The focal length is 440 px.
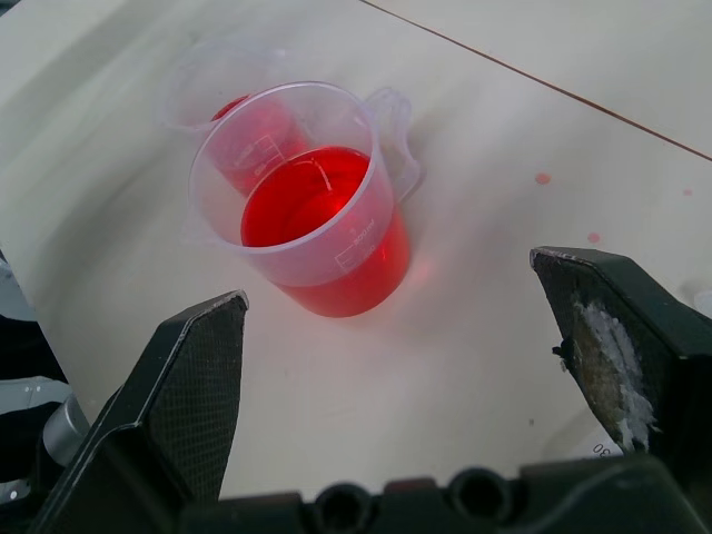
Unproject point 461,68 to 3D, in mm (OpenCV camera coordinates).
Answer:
(78, -140, 308)

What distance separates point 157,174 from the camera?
360 mm

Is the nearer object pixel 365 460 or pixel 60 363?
pixel 365 460

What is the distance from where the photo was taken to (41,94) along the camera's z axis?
44.9 cm

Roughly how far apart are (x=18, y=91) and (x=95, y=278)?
0.286 metres

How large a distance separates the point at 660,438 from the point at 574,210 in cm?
20.5

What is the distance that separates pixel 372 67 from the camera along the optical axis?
0.332m

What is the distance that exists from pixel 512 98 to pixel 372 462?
23.7cm

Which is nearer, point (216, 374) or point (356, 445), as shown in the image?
point (216, 374)

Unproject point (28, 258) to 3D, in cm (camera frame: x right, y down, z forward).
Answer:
(-26.0, -0.6, 35.1)

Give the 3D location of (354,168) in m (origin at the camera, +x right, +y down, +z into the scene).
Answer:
(0.002, -0.050, 0.225)

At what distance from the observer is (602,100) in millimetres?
268

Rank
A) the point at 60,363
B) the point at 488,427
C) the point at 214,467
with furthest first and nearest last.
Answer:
the point at 60,363
the point at 488,427
the point at 214,467

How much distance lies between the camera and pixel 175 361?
0.068 meters

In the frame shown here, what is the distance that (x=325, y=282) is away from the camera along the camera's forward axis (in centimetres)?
20.6

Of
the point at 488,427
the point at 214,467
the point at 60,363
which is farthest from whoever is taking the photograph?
the point at 60,363

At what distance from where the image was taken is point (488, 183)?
10.35 inches

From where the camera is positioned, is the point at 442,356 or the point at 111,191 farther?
the point at 111,191

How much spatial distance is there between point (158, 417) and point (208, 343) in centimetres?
1.9

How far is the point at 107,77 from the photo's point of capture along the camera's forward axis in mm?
436

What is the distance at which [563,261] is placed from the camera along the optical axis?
0.281 ft

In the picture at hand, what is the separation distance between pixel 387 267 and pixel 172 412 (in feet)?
0.550

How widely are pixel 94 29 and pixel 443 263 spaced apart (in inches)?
18.98
